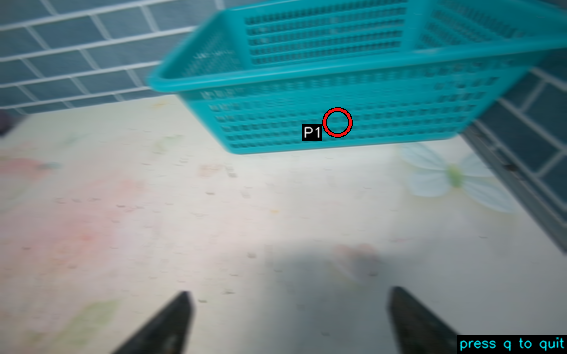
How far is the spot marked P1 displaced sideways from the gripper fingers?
Just about 5.2 centimeters right.
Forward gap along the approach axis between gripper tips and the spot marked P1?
Close to 15.0 centimeters.
